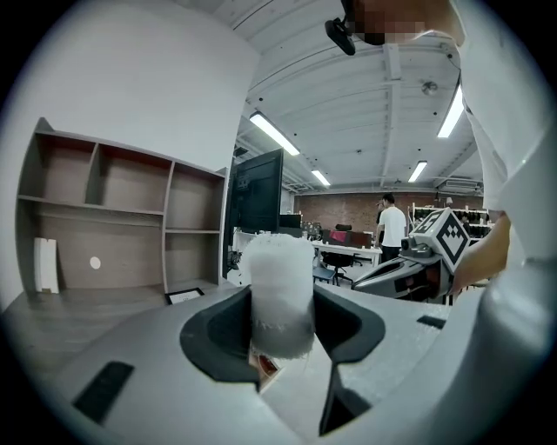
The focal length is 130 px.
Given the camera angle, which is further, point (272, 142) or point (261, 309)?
point (272, 142)

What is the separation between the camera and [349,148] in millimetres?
2458

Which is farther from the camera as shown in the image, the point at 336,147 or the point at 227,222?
the point at 336,147

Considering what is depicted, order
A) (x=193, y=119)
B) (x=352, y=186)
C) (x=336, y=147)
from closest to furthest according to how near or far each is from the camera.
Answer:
1. (x=193, y=119)
2. (x=336, y=147)
3. (x=352, y=186)

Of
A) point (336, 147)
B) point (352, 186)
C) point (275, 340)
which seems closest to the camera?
point (275, 340)

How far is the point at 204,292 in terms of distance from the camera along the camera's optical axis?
1.630ft

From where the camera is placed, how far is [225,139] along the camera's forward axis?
0.71 meters

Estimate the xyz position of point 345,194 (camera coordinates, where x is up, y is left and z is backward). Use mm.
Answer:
(946, -2383, -4362)

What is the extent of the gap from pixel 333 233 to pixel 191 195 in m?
2.07

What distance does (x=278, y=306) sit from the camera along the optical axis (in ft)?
0.23

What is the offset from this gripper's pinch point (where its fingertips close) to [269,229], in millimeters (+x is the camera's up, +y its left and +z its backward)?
(-13, 79, -910)

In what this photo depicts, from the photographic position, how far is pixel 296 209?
198.23 inches

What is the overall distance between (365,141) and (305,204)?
321.7cm

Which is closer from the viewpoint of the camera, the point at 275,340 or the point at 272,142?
the point at 275,340

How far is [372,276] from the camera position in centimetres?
17.8

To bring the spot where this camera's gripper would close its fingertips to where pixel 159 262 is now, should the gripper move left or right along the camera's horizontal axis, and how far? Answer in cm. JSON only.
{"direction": "left", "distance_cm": 52.8}

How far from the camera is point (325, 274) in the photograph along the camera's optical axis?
166.8cm

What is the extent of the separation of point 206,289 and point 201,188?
1.684ft

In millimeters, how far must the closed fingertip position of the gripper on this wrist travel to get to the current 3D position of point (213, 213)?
653

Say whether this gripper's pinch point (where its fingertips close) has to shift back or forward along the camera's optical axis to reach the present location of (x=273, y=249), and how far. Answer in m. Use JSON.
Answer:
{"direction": "back", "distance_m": 0.032}

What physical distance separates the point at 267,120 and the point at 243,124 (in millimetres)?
837

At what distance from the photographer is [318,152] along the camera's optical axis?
283.9 cm

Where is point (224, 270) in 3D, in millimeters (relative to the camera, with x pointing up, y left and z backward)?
(-477, 515, -1150)

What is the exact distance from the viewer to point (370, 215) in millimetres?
3905

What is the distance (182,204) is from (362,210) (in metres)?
4.85

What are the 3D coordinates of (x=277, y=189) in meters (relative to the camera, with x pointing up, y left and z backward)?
(0.240, 0.010, -1.005)

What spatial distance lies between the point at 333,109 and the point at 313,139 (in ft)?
2.76
